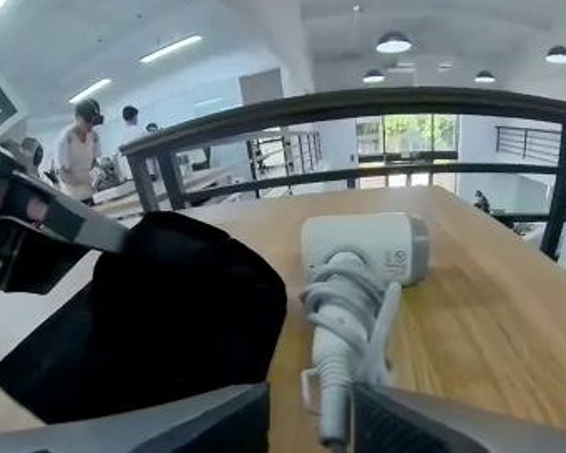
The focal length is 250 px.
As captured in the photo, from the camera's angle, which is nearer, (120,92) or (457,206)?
(457,206)

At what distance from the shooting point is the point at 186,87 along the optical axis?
4.889 m

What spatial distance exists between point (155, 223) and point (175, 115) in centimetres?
592.6

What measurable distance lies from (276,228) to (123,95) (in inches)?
251.53

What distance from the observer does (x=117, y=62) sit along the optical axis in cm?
440.2

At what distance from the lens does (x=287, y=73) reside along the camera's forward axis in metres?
4.664

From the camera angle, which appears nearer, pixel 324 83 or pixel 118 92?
pixel 118 92

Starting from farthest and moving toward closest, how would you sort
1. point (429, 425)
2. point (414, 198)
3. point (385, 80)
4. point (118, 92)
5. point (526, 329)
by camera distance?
point (385, 80)
point (118, 92)
point (414, 198)
point (526, 329)
point (429, 425)

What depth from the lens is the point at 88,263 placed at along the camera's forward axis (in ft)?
1.589

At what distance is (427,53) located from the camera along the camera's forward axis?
502.2 cm

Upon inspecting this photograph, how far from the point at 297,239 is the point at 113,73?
21.289 feet

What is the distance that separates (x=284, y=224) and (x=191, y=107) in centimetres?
562.6

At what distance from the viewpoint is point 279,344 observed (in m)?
0.187

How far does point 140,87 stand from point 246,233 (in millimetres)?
6113

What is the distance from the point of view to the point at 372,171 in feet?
2.460

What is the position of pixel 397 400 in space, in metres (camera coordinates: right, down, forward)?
(0.040, 0.062, 0.071)

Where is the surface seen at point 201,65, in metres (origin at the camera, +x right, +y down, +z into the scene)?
(-1.645, -3.202, 4.598)

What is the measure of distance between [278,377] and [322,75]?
700.2cm

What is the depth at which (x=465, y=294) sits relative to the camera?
0.194 m

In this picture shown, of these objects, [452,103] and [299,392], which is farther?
[452,103]

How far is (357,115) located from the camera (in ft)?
2.221

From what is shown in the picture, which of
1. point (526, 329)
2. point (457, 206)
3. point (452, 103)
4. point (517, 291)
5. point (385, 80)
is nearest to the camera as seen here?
point (526, 329)

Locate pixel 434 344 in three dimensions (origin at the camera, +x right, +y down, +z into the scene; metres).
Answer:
(0.111, 0.085, 0.151)
